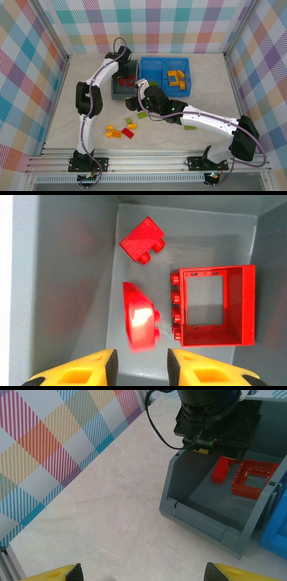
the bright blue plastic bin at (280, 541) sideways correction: 18.0 cm right.
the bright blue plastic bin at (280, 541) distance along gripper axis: 12.6 cm.
